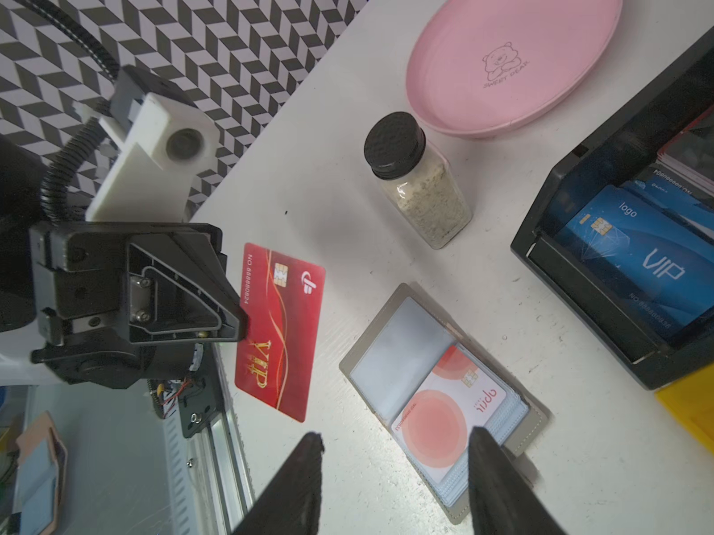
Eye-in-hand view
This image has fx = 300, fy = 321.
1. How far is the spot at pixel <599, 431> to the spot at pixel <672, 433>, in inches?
1.4 inches
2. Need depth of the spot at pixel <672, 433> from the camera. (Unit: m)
0.159 meters
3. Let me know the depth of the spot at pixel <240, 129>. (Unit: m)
0.596 meters
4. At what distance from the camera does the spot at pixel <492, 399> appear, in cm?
21.2 centimeters
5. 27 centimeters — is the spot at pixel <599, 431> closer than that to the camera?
yes
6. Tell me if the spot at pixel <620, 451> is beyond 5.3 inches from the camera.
yes
